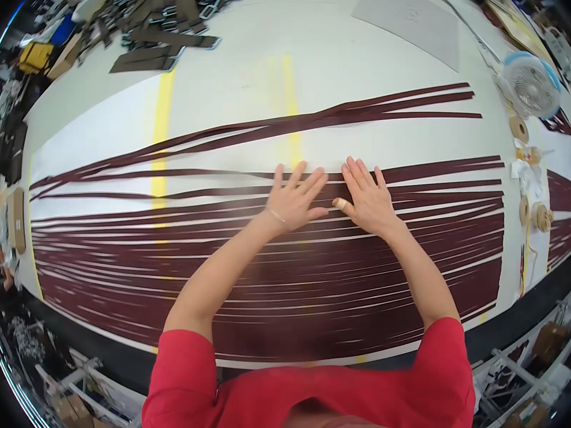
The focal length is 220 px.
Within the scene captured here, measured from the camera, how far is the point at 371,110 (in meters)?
0.421

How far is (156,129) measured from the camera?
17.56 inches

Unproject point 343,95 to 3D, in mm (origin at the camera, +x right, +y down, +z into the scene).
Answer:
(125, -257, 417)

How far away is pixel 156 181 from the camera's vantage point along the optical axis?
0.450 m

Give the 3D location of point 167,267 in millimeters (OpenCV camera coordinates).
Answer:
(-271, 123, 442)

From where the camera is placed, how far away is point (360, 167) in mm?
389

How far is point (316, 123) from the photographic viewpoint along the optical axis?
1.403 feet

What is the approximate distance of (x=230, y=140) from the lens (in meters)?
0.441

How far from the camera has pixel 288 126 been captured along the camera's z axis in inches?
17.00

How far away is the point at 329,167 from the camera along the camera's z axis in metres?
0.428

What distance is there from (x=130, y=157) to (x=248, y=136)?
311mm

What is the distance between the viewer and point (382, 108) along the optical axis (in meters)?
0.421

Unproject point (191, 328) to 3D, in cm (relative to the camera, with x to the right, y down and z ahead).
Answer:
(-13.2, 16.1, 25.8)

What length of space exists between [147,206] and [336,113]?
1.577 ft
